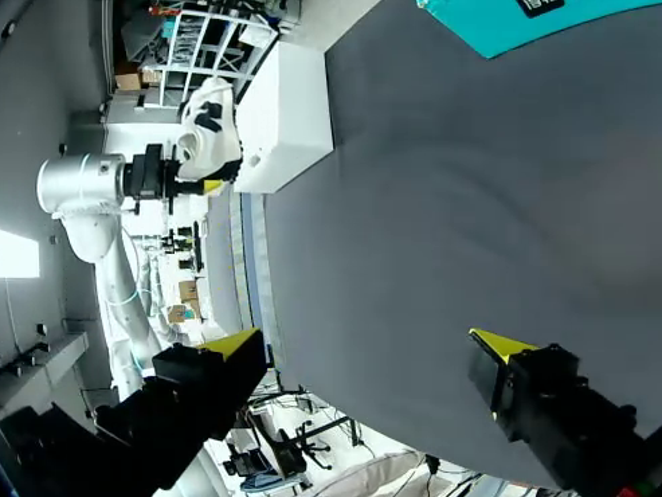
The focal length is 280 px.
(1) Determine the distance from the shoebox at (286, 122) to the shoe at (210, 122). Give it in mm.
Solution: 165
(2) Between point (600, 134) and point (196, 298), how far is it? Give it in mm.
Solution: 4798
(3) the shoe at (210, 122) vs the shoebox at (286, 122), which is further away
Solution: shoebox
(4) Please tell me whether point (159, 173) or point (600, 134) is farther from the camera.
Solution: point (159, 173)
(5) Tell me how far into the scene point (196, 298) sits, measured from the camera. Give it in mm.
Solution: 4174
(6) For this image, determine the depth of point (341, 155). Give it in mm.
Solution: 600
